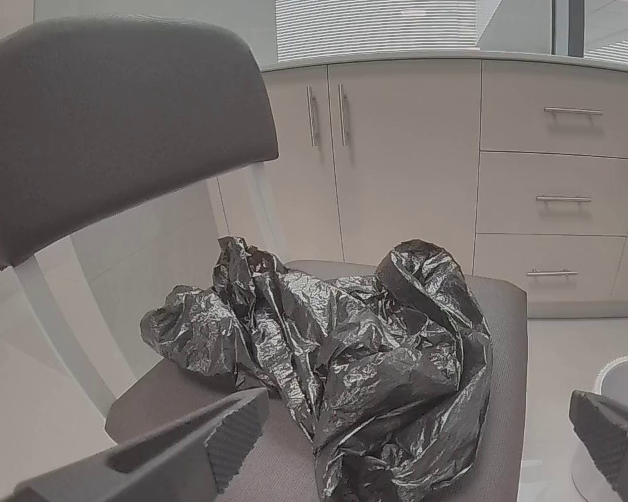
Tell me the distance from the viewpoint to point (286, 438).
(A) 9.3 inches
(B) 19.9 inches
(C) 4.3 inches
=> A
Can you tell how far point (168, 153) is from the camera?
(A) 13.9 inches
(B) 8.0 inches
=> A
How far does the camera sit from point (126, 110)?
(A) 19.8 inches
(B) 12.0 inches
(C) 53.8 inches
(D) 32.6 inches
=> B
Say the depth of point (482, 64).
(A) 23.6 inches
(B) 46.4 inches
(C) 179.3 inches
(D) 91.2 inches
=> A
Which is further off, point (137, 109) or point (317, 303)?
(A) point (317, 303)
(B) point (137, 109)
=> B
How far off is point (566, 462) from whoever took this picture?
(A) 31.5 inches
(B) 18.3 inches
=> B
How far is point (126, 110) from point (168, 153)?
(A) 2.6 inches
(B) 1.7 inches
(C) 3.9 inches
(D) 5.7 inches
=> A
How far would I have to move to get from point (286, 438) to point (317, 303) in a straight line?
(A) 4.3 inches
(B) 7.6 inches
(C) 2.4 inches
(D) 1.4 inches
=> A
